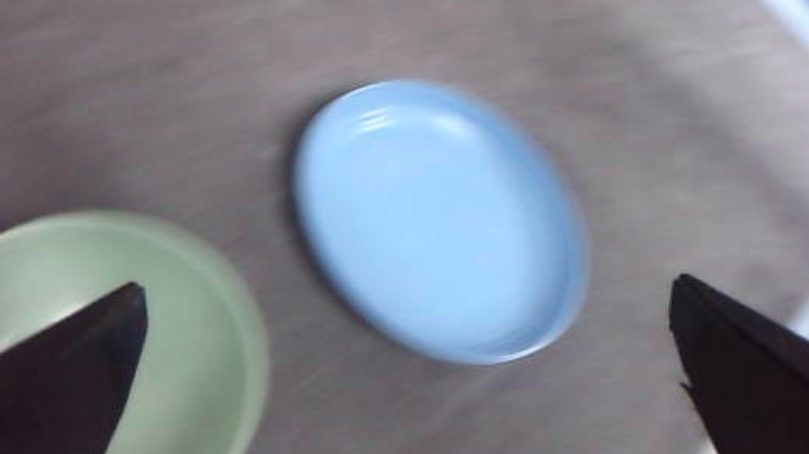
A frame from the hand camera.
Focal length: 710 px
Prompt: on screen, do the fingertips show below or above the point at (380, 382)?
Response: Above.

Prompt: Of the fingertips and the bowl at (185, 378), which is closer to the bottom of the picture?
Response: The bowl at (185, 378).

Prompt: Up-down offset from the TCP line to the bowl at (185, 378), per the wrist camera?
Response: Down: 16.3 cm.

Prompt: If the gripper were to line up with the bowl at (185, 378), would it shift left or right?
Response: Left.

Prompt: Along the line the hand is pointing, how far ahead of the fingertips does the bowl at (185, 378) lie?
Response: 17.6 cm.

